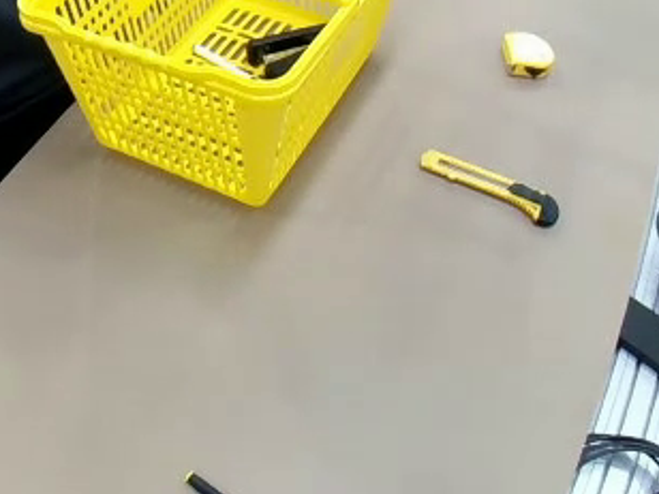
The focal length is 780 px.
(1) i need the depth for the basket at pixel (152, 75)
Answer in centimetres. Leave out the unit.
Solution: 59.1
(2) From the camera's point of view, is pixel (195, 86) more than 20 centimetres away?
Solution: yep
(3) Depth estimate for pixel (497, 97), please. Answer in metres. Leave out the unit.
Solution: 0.845
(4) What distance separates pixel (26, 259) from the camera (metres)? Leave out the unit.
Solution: 0.668
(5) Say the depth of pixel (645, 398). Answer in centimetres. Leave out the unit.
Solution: 80.6
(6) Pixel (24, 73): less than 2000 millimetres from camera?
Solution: yep
